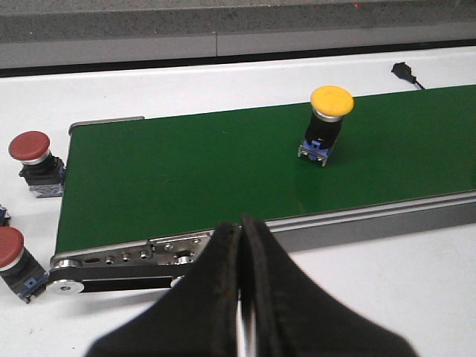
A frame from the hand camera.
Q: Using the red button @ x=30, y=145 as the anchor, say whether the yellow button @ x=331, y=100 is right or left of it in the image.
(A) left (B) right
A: B
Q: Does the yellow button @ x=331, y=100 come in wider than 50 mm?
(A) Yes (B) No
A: B
